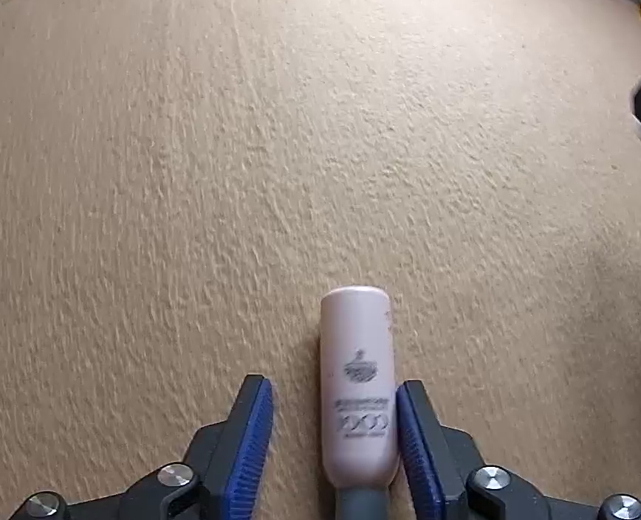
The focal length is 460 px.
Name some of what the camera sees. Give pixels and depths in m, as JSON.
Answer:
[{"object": "pink bottle", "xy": [358, 408], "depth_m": 0.105}]

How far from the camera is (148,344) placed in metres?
0.132

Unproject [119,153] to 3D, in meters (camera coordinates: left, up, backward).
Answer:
(0.080, 0.042, -0.164)

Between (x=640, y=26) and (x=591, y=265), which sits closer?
(x=591, y=265)

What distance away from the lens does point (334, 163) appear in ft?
0.567

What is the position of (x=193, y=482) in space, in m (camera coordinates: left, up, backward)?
(0.024, -0.042, -0.077)

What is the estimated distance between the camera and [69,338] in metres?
0.129

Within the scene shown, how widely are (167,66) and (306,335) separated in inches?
5.59

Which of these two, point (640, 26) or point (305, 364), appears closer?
point (305, 364)

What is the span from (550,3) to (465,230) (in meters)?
0.257

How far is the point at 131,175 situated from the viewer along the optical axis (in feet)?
0.525

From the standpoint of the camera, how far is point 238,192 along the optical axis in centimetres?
16.2

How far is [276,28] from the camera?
8.33 inches

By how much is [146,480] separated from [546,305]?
5.71 inches

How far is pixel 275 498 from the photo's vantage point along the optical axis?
0.116 meters

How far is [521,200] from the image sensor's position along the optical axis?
0.177m

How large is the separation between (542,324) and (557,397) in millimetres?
28
